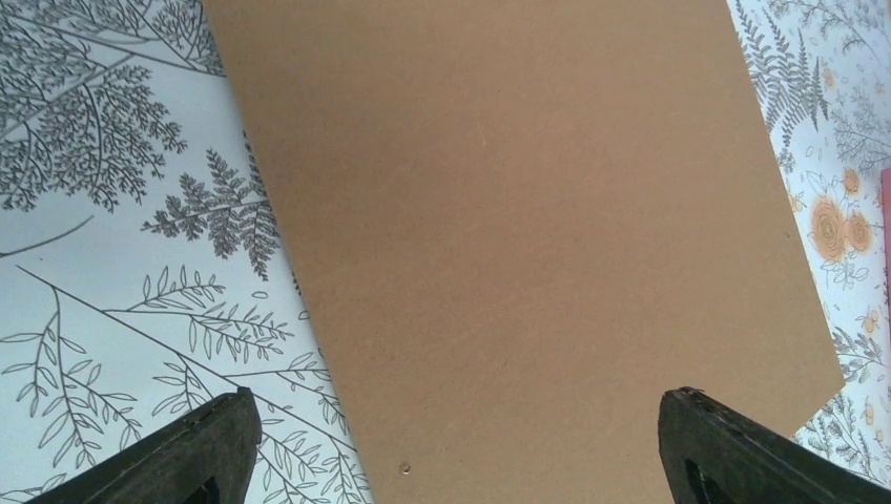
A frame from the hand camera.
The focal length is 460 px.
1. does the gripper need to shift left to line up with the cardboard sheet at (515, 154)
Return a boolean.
false
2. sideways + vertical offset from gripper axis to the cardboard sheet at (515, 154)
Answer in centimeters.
right 2.7, then up 2.4
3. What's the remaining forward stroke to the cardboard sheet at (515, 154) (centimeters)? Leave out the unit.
13.2
